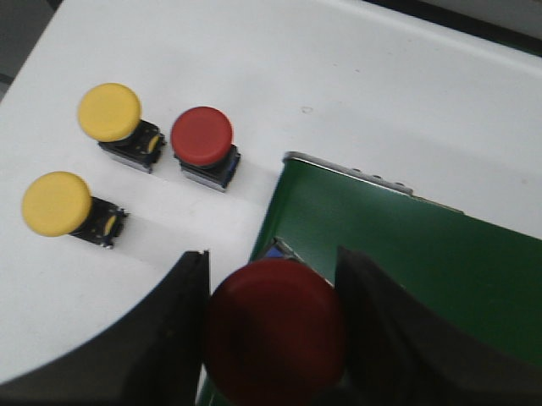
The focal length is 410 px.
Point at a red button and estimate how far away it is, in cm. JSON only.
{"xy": [201, 131], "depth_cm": 25.2}
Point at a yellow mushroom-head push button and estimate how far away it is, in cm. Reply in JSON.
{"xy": [110, 107], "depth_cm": 25.5}
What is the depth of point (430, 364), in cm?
6.7
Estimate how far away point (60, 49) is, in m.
0.348
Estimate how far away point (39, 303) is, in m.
0.294
